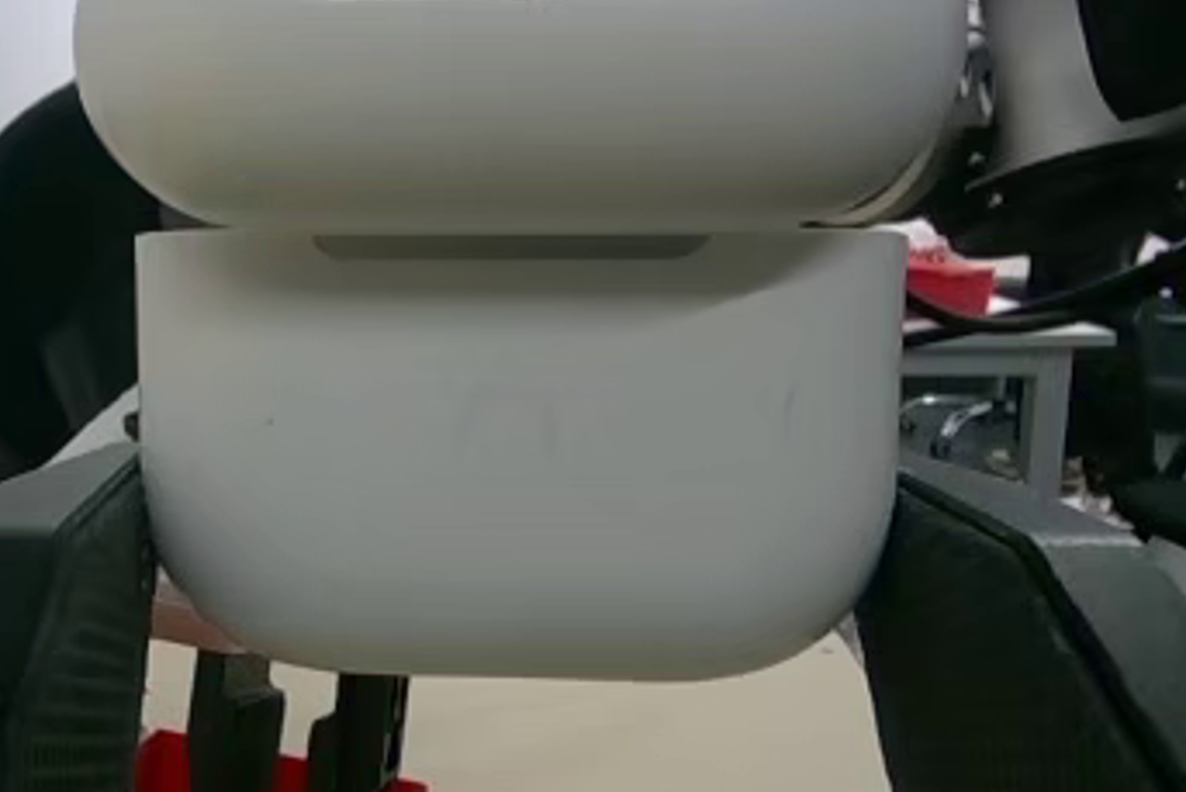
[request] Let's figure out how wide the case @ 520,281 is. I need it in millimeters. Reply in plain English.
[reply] A gripper closing on the case @ 520,281 needs an opening of about 27 millimeters.
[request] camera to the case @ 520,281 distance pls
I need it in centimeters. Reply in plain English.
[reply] The case @ 520,281 has a depth from the camera of 8.6 centimeters.
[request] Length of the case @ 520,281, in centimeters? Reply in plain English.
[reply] Measured end to end, the case @ 520,281 is approximately 5.0 centimeters.
